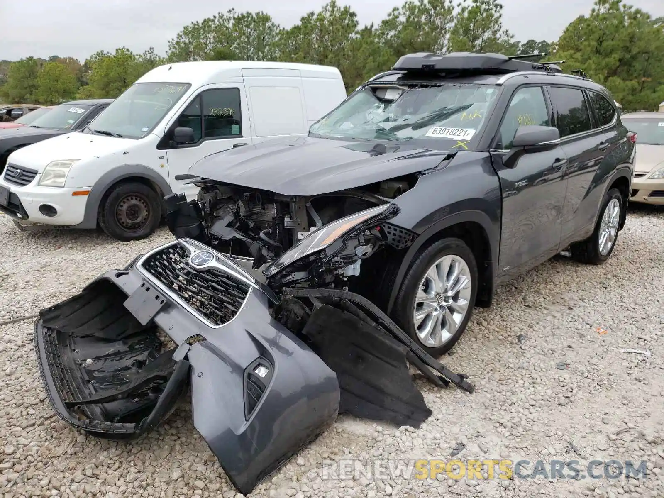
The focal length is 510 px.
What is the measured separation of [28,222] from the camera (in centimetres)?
621

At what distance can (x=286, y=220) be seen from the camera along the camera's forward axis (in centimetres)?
306

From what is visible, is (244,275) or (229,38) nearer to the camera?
(244,275)

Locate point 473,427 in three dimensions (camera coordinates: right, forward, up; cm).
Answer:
(79, 281, -99)

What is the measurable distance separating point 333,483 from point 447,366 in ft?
4.36

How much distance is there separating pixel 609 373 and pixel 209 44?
22.1 metres

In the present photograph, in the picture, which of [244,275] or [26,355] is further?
[26,355]

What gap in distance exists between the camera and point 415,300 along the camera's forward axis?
3.04 m

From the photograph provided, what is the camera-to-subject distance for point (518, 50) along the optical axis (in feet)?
61.0

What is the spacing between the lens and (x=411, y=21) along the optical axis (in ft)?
57.5

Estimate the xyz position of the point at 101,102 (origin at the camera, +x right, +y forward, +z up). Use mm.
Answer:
(-4572, 10055, 2910)

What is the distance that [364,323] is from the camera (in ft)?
8.75

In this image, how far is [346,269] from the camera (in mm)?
2764

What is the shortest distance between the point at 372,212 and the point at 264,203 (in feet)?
2.90

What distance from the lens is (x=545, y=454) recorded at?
8.63 feet

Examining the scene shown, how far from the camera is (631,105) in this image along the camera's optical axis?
16.0 metres

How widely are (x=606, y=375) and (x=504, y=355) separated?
654 millimetres

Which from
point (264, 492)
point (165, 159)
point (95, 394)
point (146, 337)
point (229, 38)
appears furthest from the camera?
point (229, 38)

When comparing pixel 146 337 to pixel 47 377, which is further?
pixel 146 337

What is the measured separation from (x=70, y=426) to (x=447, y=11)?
18.0 metres

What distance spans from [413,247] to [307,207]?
2.24ft

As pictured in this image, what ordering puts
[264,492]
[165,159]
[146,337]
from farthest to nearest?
[165,159] → [146,337] → [264,492]

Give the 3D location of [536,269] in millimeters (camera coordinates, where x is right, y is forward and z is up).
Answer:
(2154, 5332, -216)
